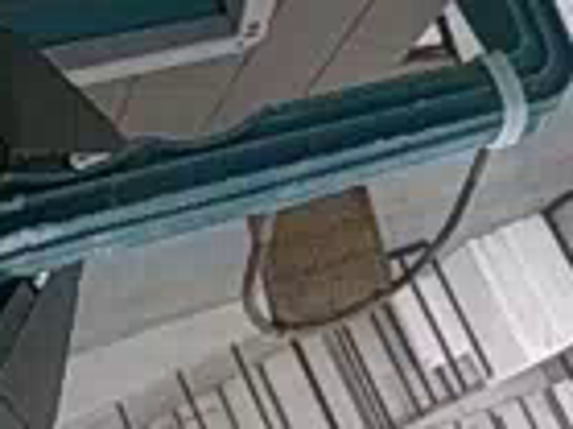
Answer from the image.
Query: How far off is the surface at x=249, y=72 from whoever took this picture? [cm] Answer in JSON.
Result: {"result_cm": 71.0}
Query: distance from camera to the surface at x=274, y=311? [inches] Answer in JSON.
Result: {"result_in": 75.8}
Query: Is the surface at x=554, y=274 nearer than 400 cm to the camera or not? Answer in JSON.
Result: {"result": false}
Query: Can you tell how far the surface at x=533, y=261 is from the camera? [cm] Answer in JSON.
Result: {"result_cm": 557.5}
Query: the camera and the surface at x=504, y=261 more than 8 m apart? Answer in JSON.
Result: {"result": false}
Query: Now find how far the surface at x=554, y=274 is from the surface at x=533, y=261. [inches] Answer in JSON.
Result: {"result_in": 6.9}
